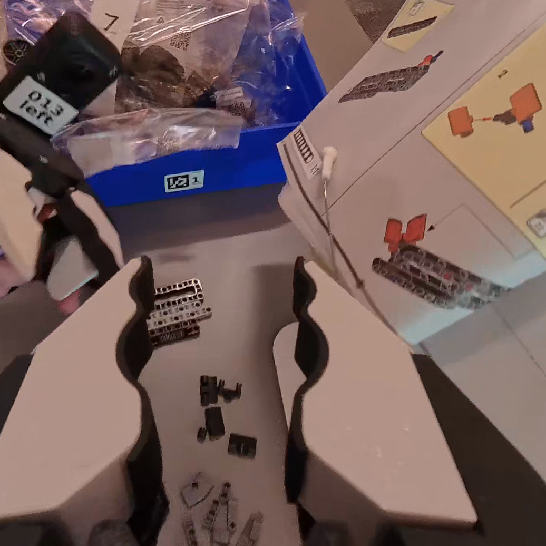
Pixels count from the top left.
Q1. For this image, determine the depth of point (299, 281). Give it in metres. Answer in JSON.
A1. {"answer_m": 0.126}

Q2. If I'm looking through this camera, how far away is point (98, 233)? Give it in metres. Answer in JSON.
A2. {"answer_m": 0.255}

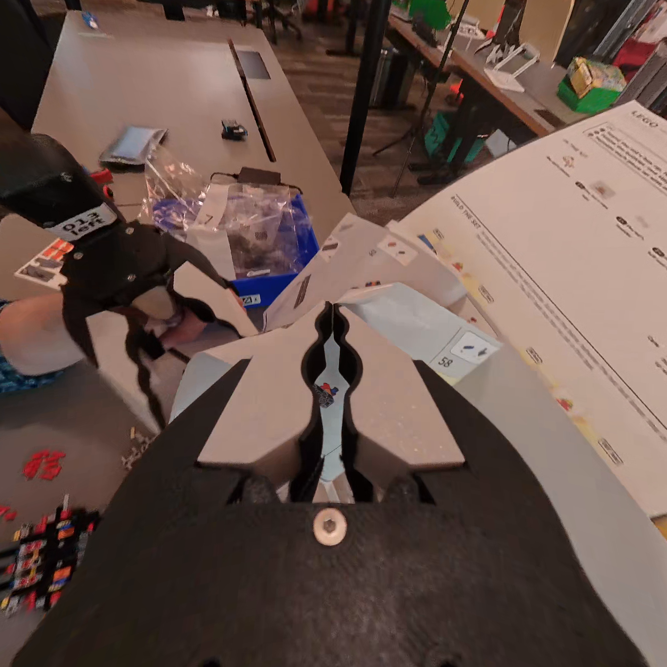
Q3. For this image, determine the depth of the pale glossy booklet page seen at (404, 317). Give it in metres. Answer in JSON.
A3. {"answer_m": 0.161}

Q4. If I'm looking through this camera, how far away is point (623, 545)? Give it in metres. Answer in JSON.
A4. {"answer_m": 0.172}

